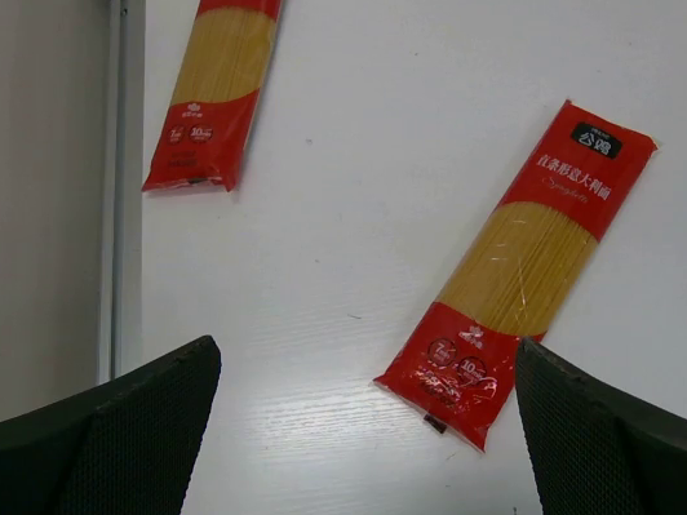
Suppose the image is rotated 180 degrees. Which of the red-ended pack at pixel (209,116) or the spaghetti pack at pixel (514,278) would end up nearer the top edge? The spaghetti pack
After a horizontal mirror of the image, is the spaghetti pack at pixel (514,278) found to the right or left of the red-ended pack at pixel (209,116)? Left
Would a gripper nudging the red-ended pack at pixel (209,116) straight to the image's closest side edge push it left or right? Left
